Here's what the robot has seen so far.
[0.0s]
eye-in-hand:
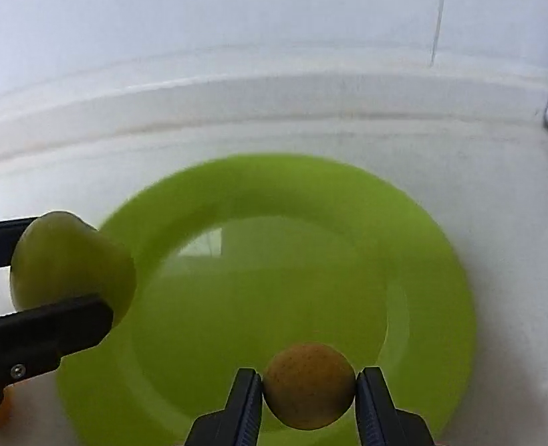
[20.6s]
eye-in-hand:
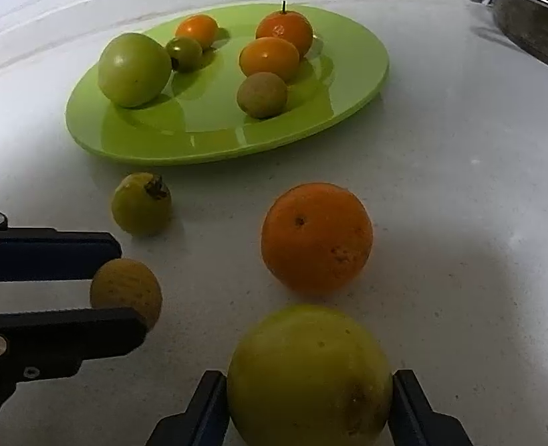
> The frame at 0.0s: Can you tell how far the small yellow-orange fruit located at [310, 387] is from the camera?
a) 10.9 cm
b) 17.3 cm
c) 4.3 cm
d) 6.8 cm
a
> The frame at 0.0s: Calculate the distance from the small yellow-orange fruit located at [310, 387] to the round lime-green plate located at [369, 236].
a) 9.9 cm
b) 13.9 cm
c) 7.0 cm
b
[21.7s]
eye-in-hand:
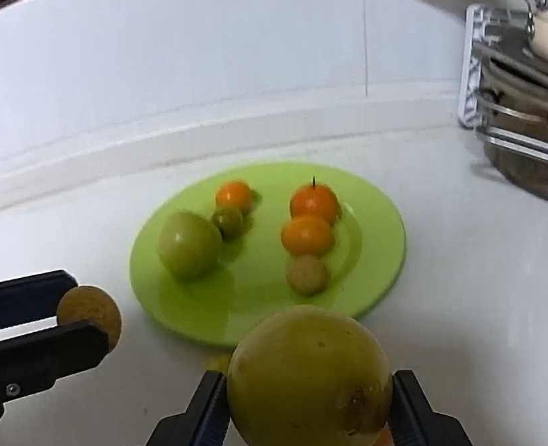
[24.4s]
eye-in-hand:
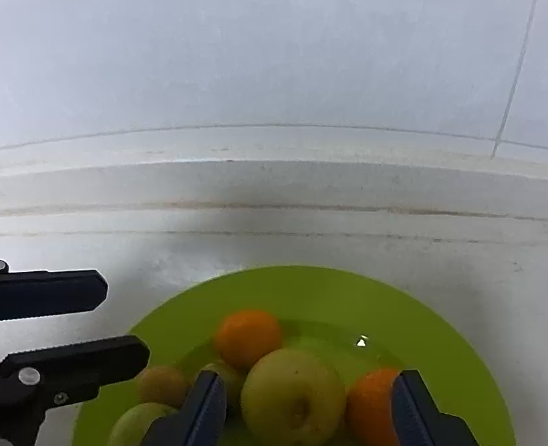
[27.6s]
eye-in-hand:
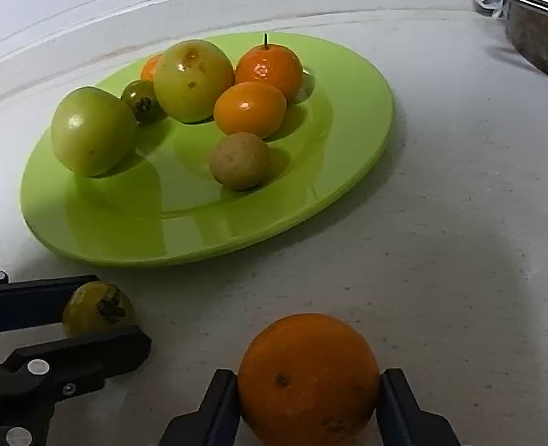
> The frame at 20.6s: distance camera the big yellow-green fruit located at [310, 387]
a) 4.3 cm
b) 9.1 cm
b
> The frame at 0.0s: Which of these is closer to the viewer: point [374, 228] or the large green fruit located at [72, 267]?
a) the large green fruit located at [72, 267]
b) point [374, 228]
a
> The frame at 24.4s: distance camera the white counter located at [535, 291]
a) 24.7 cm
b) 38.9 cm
a
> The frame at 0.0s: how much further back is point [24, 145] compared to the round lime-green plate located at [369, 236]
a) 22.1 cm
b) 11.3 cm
b
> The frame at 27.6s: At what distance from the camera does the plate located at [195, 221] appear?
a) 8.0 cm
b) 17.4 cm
b
